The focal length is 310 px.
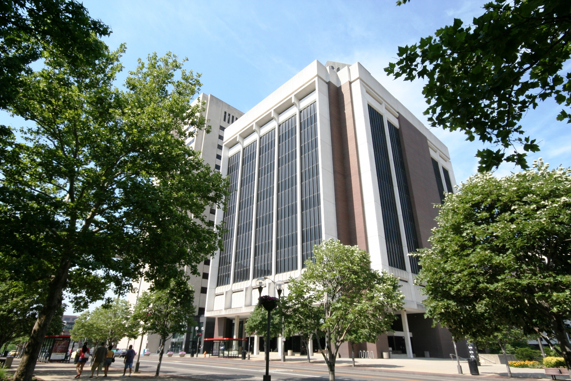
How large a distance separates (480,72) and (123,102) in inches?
576

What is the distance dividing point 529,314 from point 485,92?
13.0 metres

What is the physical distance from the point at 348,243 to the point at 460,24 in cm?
4092

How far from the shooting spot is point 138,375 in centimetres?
1962

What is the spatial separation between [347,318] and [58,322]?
104 feet

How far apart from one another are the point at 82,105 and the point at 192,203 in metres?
6.44

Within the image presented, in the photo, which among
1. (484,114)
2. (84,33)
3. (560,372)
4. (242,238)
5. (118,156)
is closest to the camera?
(484,114)

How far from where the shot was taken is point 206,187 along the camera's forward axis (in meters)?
16.3

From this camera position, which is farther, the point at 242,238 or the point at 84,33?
the point at 242,238

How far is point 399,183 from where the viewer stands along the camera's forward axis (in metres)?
52.2

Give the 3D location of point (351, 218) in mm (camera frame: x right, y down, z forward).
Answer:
(9728, 4148, 46000)

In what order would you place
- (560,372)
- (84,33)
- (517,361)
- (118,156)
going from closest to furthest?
1. (84,33)
2. (118,156)
3. (560,372)
4. (517,361)

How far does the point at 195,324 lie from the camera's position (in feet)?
82.6

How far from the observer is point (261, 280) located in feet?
51.1

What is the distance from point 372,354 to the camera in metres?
38.0

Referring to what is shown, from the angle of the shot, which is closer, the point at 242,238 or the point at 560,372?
the point at 560,372

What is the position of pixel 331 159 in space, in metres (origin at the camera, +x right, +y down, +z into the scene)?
(7.24, -4.84, 49.59)

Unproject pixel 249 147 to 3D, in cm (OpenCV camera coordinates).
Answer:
(-726, -875, 6406)

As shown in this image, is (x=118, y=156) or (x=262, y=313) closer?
(x=118, y=156)

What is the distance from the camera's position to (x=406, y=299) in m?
41.1

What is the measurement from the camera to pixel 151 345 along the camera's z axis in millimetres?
69812

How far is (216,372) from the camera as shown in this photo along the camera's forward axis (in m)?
20.9

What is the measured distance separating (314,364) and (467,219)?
22.8 meters
